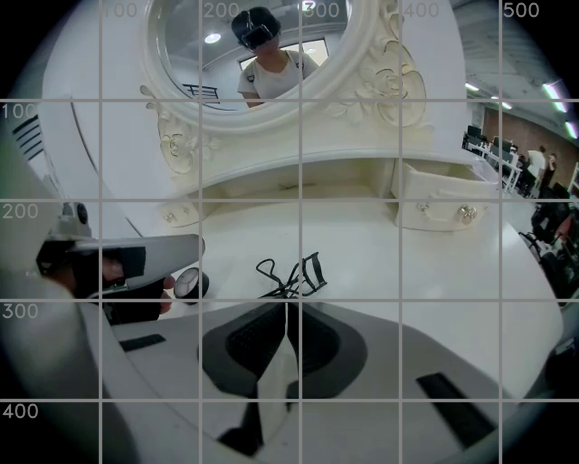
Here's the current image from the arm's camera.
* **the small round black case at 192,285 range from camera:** 14.2 centimeters
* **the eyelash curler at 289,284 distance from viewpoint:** 14.1 centimeters
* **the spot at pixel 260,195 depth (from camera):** 32.2 centimeters
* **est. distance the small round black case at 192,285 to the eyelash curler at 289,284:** 12.1 centimeters
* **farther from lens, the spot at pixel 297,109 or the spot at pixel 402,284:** The spot at pixel 297,109
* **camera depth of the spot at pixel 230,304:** 13.4 centimeters
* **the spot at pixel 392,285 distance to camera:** 10.9 centimeters
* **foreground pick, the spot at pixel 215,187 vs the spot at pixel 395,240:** The spot at pixel 395,240
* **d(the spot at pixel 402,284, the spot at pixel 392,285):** 1.1 centimeters
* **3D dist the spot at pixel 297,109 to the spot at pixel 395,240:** 26.9 centimeters
